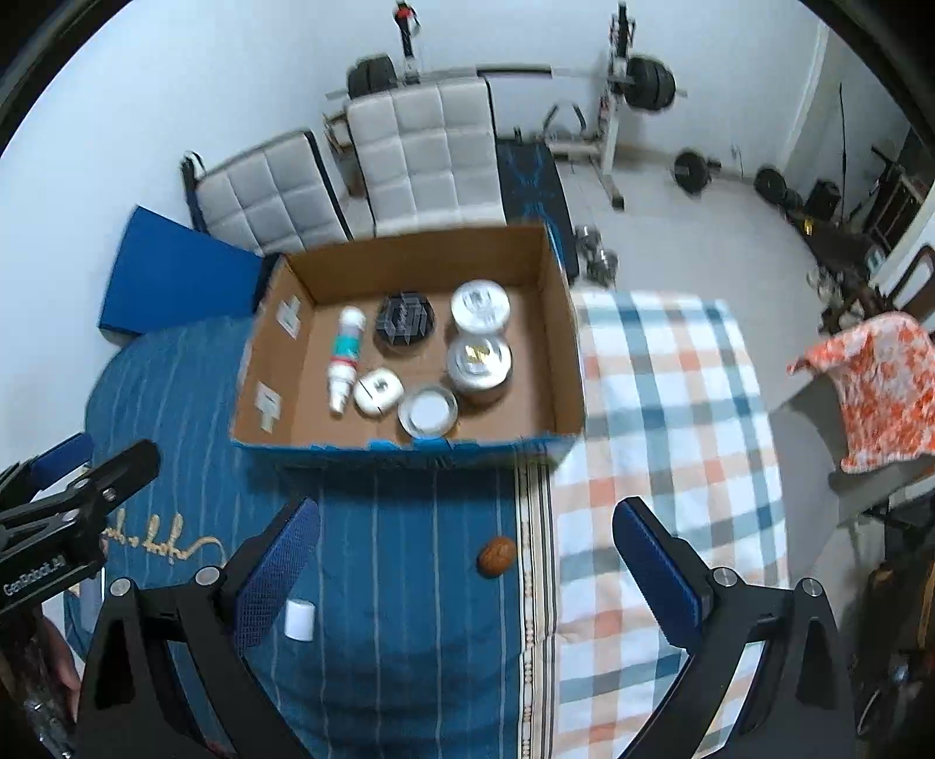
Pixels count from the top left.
**Question:** Could you tell me the width of the small white case at 378,392? No need to be exact.
**Answer:** 2 inches

**Question:** Could you tell me the width of the black round tin at 405,321? No need to be exact.
**Answer:** 3 inches

**Question:** Which of the white tube at 345,359 and the open cardboard box at 561,351 is at the front, depth-wise?
**Answer:** the open cardboard box

**Question:** For the small white cylinder at 300,620 and the checked blanket at 661,421, whose distance to the camera is larger?
**Answer:** the checked blanket

